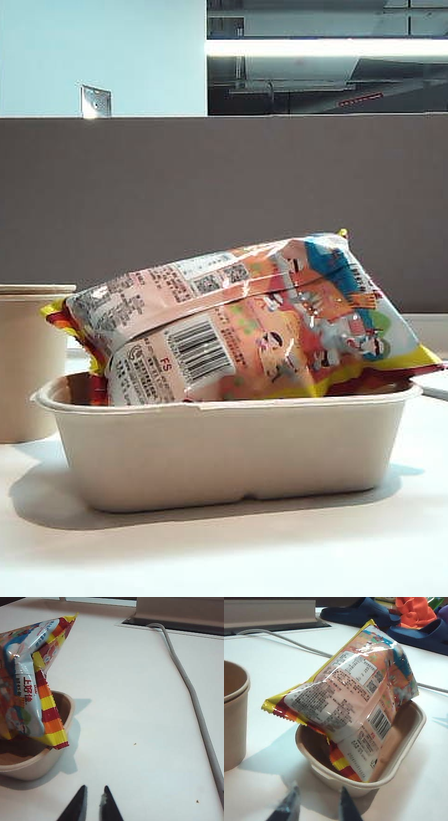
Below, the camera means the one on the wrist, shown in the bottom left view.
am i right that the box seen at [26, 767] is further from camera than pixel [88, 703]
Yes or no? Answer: no
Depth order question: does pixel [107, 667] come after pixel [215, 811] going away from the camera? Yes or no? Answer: yes
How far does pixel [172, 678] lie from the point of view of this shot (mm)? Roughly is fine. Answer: 350 millimetres
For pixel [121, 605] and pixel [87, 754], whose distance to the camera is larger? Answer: pixel [121, 605]
